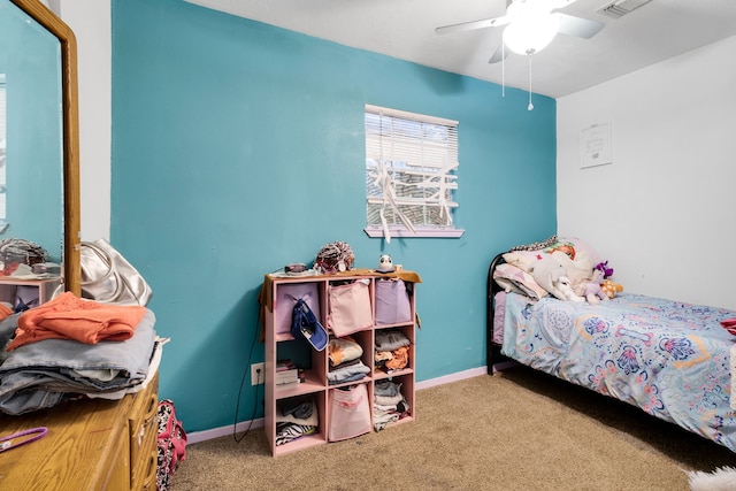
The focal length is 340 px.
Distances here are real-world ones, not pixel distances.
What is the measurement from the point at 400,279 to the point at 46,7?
72.3 inches

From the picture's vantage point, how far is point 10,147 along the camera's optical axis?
2.91 feet

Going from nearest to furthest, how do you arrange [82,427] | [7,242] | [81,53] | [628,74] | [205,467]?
[82,427], [7,242], [81,53], [205,467], [628,74]

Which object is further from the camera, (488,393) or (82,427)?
(488,393)

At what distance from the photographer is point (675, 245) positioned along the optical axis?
247 cm

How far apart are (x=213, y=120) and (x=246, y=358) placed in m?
1.39

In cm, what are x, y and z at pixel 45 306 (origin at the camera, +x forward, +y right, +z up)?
(81, -77, -14)

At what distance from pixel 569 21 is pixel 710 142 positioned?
156cm

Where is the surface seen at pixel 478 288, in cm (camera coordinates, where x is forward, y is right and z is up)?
(279, 91, -35)

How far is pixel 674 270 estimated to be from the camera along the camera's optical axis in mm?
2492

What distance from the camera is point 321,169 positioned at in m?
2.19

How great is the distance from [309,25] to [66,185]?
1.59 metres

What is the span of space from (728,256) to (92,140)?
12.1ft

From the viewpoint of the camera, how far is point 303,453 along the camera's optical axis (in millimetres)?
1787

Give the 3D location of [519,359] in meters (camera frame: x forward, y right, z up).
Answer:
(2.50, 1.11, -0.84)

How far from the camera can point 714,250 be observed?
2.29 meters

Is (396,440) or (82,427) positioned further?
(396,440)

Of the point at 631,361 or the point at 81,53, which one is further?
the point at 631,361

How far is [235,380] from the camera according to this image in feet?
6.51

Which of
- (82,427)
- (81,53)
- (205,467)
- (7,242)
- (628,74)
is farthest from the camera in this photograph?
(628,74)

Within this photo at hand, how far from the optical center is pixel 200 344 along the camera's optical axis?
6.24 feet

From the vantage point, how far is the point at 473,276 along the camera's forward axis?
2770 millimetres

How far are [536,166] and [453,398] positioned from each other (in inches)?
83.8
